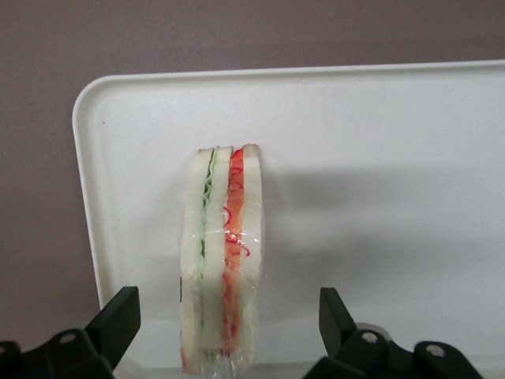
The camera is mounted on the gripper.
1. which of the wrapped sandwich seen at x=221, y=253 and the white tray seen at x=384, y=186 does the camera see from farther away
The white tray
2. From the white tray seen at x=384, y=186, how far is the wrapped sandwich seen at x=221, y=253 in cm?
Approx. 14.5 cm
